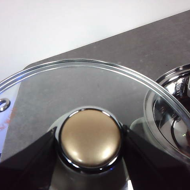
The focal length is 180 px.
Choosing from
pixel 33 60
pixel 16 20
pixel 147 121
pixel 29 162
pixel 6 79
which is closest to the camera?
pixel 29 162

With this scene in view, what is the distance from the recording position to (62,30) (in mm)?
772

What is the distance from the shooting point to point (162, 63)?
0.627 metres

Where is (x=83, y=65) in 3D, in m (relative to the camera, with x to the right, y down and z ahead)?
(-0.014, -0.036, 0.219)

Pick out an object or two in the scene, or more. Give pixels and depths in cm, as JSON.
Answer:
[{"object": "lid", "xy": [79, 87], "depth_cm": 59.0}]

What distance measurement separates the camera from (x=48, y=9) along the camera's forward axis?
27.81 inches

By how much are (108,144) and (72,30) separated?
75.0 centimetres

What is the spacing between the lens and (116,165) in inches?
4.15

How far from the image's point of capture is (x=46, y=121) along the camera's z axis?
1.796 ft

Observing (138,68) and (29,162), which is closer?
(29,162)

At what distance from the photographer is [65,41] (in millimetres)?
809

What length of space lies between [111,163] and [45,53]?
807 mm

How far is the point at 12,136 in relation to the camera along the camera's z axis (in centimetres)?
58.4

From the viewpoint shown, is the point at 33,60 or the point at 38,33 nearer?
the point at 38,33

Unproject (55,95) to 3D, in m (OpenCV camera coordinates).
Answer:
(-0.134, 0.003, 0.609)

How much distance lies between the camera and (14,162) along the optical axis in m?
0.081

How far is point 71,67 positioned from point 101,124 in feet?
0.406

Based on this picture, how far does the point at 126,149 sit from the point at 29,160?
5.9 centimetres
